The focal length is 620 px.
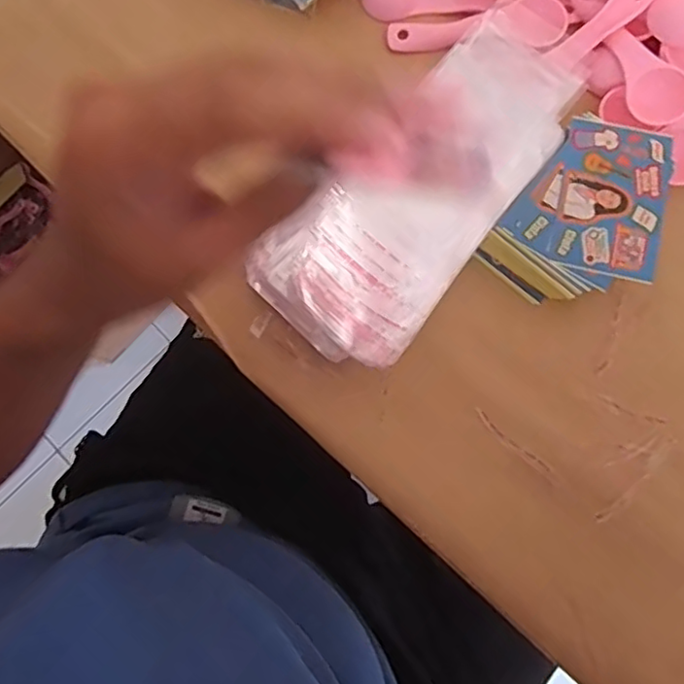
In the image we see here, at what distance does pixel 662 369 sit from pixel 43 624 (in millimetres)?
356

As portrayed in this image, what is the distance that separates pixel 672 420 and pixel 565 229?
0.130 meters

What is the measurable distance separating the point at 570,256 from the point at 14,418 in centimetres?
31.4

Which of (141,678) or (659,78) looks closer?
(141,678)

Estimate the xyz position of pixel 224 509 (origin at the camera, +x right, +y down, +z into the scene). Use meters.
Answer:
(-0.093, 0.131, 0.507)

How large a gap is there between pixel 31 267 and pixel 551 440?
11.27 inches

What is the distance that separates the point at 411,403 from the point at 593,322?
0.391ft

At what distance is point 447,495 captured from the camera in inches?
14.51

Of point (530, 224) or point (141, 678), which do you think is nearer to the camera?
point (141, 678)

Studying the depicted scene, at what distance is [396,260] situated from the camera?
35.4cm

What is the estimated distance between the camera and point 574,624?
360 millimetres

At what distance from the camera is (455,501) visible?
368 mm

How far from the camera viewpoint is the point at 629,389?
36.6 cm

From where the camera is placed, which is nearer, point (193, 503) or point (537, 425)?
point (537, 425)

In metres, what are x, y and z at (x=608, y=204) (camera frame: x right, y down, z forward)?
(0.153, -0.080, 0.346)

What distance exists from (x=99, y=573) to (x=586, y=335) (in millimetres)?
306

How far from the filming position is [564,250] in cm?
34.5

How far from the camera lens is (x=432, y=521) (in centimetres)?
36.9

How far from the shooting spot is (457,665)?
1.781 feet

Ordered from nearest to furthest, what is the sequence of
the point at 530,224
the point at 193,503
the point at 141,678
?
the point at 141,678, the point at 530,224, the point at 193,503

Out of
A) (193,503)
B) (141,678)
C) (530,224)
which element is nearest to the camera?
(141,678)

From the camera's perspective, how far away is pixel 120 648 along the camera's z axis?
12.45 inches

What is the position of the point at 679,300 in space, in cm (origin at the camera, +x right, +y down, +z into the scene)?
(20.7, -2.6, 37.4)
